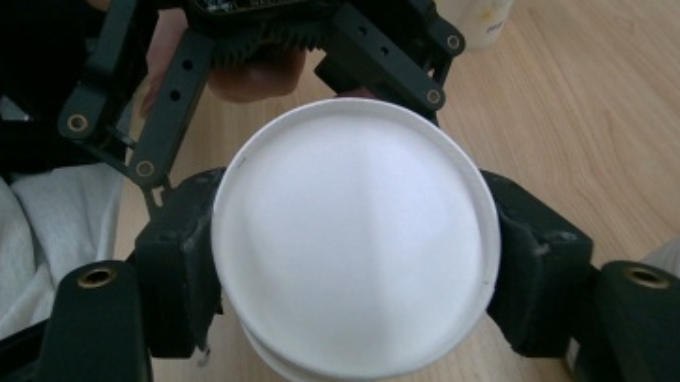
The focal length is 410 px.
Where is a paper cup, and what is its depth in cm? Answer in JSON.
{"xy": [356, 246], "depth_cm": 7.9}
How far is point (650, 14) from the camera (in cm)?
32.0
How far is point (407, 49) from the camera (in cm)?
15.1
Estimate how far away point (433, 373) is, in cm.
20.9
